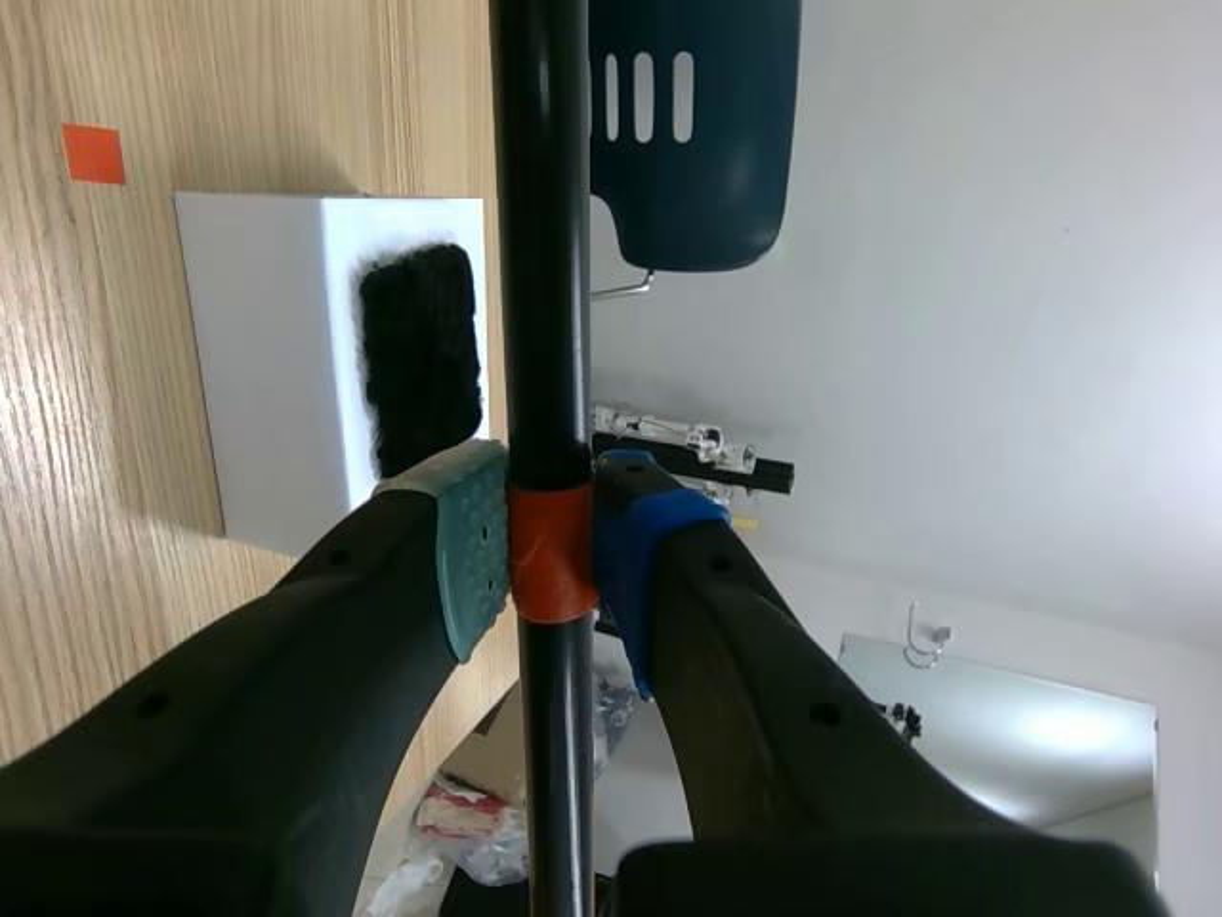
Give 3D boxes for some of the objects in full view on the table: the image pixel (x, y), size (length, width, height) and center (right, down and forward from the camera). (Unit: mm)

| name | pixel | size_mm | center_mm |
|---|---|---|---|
| white box | [272, 279] | [150, 99, 79] | [-124, -43, 348] |

